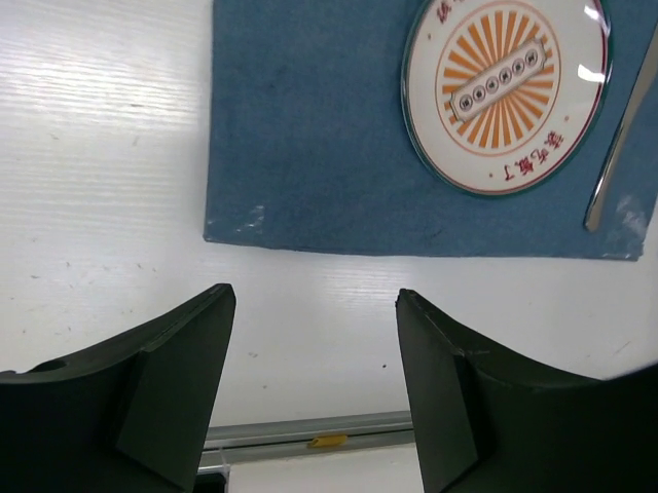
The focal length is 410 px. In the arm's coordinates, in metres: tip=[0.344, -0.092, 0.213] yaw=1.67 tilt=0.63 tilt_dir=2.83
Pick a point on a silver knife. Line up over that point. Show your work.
Silver knife: at (601, 185)
Spot straight below the gripper: (256, 199)
Error right in the image ≈ 0.352 m
Error up in the image ≈ 0.002 m
Image right, in the arm's axes = (cos(yaw), sin(yaw)) = (cos(1.67), sin(1.67)) = (-0.099, 0.995)
Image up, in the arm's axes = (-sin(yaw), cos(yaw)) = (-0.995, -0.099)
Move = error right · image right + error up · image up = 0.352 · (-0.099, 0.995) + 0.002 · (-0.995, -0.099) = (-0.037, 0.350) m
Goal = tip + move = (0.344, -0.092) + (-0.037, 0.350) = (0.307, 0.258) m
Distance to move = √((-0.037)² + 0.350²) = 0.352 m
Lined up before moving (within 0.02 m)? 0.352 ≥ 0.02, so no
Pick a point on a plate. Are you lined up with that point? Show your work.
Plate: at (506, 77)
Spot straight below the gripper: (256, 199)
Error right in the image ≈ 0.219 m
Error up in the image ≈ 0.100 m
Image right, in the arm's axes = (cos(yaw), sin(yaw)) = (cos(1.67), sin(1.67)) = (-0.099, 0.995)
Image up, in the arm's axes = (-sin(yaw), cos(yaw)) = (-0.995, -0.099)
Move = error right · image right + error up · image up = 0.219 · (-0.099, 0.995) + 0.100 · (-0.995, -0.099) = (-0.121, 0.208) m
Goal = tip + move = (0.344, -0.092) + (-0.121, 0.208) = (0.223, 0.116) m
Distance to move = √((-0.121)² + 0.208²) = 0.241 m
Lined up (within 0.02 m)? 0.241 ≥ 0.02, so no
